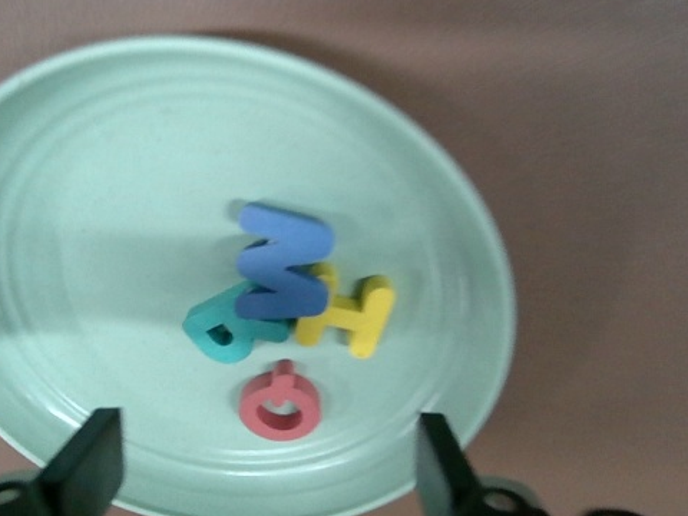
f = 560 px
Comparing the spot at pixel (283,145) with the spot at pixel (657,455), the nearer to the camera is the spot at pixel (283,145).
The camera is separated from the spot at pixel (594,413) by 23.6cm.
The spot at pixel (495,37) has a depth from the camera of 16.1cm.
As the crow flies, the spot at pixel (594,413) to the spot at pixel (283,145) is 16.9cm.
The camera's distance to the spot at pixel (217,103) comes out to 16.3cm.
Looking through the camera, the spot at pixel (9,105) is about 14.8cm away.
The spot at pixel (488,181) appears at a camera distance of 18.4cm.
